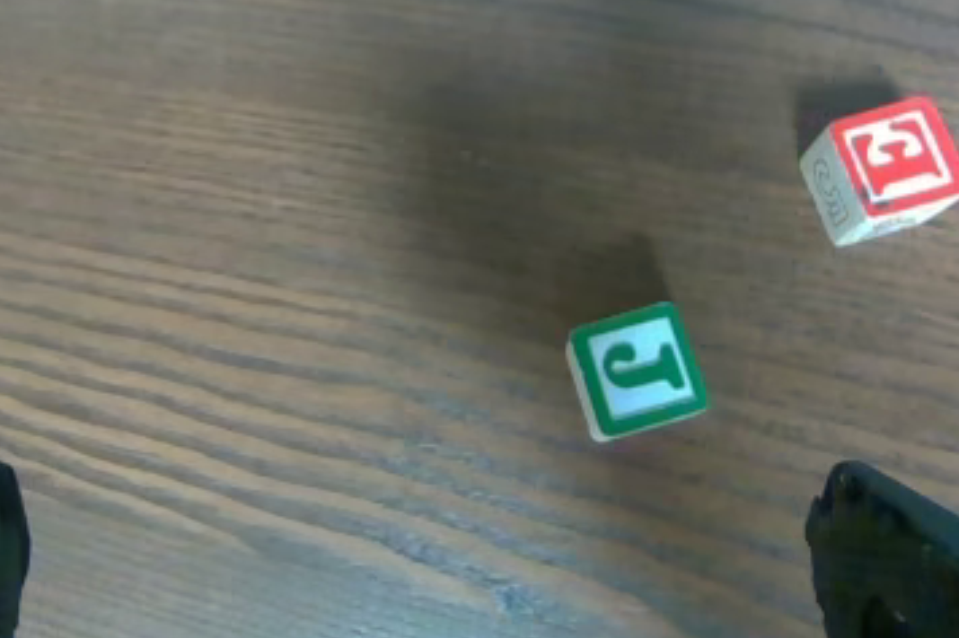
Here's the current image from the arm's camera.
Q1. If you sort the green block at column 629, row 351 and the red-lettered block at column 884, row 173 by x ascending, which is at index 0, the red-lettered block at column 884, row 173 or the green block at column 629, row 351?
A1. the green block

Q2. If you edit the photo so the red-lettered block at column 884, row 173 and the green block at column 629, row 351 trade places, would the green block at column 629, row 351 then be on the right or left of the red-lettered block at column 884, row 173?
A2. right

Q3. If a loop walks image rows from top to bottom, which of the green block at column 629, row 351 or the red-lettered block at column 884, row 173 does it hit last?
A3. the green block

